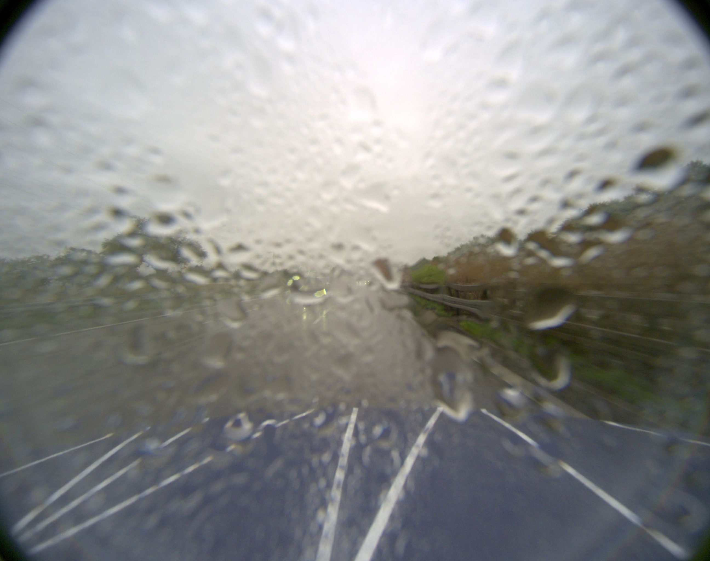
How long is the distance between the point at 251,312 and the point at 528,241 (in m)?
49.6

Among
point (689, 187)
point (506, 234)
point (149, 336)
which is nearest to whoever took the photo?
point (149, 336)

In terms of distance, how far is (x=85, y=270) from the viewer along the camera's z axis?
27.7m

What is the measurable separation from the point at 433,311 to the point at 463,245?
72897 millimetres

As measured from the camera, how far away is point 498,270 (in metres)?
7.85

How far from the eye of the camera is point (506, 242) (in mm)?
56105

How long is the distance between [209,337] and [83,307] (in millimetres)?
10789

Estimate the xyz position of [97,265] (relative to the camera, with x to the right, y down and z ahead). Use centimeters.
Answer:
(-2887, -202, 2785)

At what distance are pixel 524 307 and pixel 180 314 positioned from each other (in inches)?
640

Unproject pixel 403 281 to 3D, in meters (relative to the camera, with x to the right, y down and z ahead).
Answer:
(4.40, -0.17, 23.54)

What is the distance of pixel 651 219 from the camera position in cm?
2555

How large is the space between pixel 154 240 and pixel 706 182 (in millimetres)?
69700

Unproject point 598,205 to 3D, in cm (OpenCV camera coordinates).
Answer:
(3323, -1073, 3422)

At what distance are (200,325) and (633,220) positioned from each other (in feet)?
133

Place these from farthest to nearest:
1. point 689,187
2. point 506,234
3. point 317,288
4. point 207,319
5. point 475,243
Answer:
1. point 475,243
2. point 506,234
3. point 689,187
4. point 317,288
5. point 207,319

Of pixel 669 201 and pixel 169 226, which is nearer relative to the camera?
pixel 669 201

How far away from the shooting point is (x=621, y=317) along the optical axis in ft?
10.4

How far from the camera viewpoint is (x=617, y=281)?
460 cm

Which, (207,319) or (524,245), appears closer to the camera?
(207,319)

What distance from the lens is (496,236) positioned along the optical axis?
2439 inches

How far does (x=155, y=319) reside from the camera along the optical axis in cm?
1242

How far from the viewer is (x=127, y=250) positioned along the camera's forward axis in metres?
46.8

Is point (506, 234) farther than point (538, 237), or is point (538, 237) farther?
point (506, 234)
